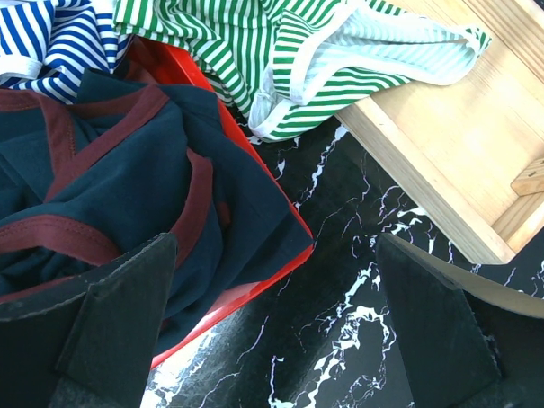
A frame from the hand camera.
Only counting the approach direction, the blue-and-white striped garment at pixel <51, 31> is forward of the fingertip plane by 18.8 cm.
The jaws are nearer to one of the red tray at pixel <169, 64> and the navy garment at pixel <117, 169>, namely the navy garment.
Horizontally, the blue-and-white striped garment at pixel <51, 31> is offset from the gripper to the left.
